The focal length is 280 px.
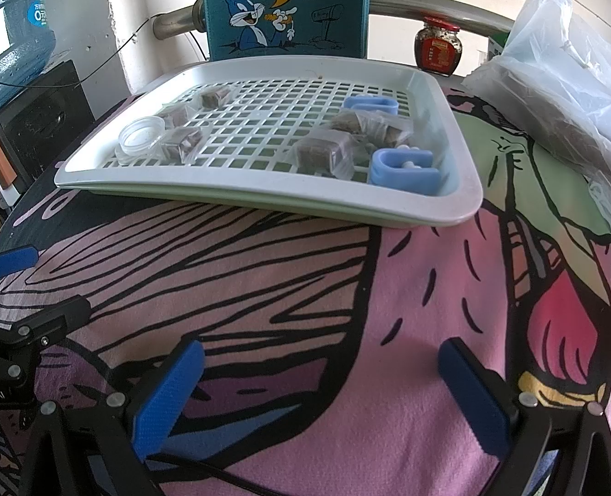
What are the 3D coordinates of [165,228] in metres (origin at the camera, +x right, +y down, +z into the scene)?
(-0.087, -0.013, 0.161)

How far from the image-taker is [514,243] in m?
0.139

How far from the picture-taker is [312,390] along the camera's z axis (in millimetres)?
101

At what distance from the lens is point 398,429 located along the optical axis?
0.088 metres

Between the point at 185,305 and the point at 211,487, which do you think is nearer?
the point at 211,487

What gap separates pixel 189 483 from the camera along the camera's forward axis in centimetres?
7.5

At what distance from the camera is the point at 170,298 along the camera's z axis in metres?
0.130

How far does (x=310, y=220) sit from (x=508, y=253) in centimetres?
12.0

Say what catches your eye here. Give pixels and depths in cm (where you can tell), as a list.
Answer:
- clear plastic bag (573, 81)
- white slotted tray (458, 198): 11.5 cm
- red-lidded jar (437, 47): 33.1 cm
- clear round container (141, 136)
- black cable (279, 494)
- water jug (3, 36)

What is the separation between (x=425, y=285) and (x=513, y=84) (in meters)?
0.297

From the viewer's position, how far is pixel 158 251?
5.91 inches

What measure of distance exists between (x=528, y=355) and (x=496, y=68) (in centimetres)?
34.4

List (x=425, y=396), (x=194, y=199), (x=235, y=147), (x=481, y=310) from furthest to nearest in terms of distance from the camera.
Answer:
(x=235, y=147) > (x=194, y=199) > (x=481, y=310) > (x=425, y=396)

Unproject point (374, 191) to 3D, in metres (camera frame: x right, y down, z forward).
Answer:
(0.029, -0.025, 0.118)

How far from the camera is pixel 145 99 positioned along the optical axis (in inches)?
9.69

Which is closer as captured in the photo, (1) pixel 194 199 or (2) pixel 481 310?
(2) pixel 481 310

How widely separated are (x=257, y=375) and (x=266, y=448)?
31mm

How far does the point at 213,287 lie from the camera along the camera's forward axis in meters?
0.134
